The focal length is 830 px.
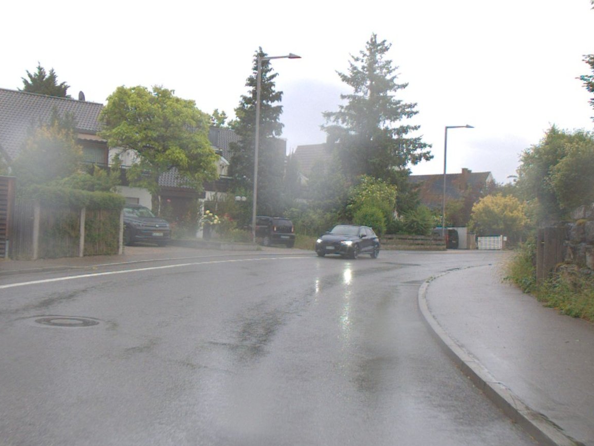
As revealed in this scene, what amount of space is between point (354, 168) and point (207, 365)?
54443 mm

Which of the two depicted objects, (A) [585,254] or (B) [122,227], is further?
(B) [122,227]

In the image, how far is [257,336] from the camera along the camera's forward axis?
10.4 metres

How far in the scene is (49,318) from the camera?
1097 cm

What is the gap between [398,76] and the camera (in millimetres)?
57720

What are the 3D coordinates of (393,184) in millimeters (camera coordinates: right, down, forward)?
(6498, -2496, 56858)

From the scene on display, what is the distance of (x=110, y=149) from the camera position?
44998mm

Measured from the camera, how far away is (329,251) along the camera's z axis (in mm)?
37418

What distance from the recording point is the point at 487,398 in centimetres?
736

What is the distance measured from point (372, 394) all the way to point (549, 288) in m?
8.80

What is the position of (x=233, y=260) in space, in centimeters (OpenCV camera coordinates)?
(-213, 119, 2741)

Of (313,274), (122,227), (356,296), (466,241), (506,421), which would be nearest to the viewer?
(506,421)

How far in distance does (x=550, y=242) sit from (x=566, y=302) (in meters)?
2.80

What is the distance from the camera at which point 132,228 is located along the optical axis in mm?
33204

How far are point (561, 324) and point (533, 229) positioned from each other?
15259 mm

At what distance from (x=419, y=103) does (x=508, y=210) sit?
1580 cm

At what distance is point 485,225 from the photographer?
72.0 m

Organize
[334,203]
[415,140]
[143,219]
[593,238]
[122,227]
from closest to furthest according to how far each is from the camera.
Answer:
1. [593,238]
2. [122,227]
3. [143,219]
4. [334,203]
5. [415,140]

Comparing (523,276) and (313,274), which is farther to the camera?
(313,274)

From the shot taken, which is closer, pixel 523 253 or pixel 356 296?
pixel 356 296

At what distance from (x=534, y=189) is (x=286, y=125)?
101ft

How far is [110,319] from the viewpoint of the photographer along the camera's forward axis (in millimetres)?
11149

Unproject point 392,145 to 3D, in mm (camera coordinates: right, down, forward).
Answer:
(6587, -5094, 57846)
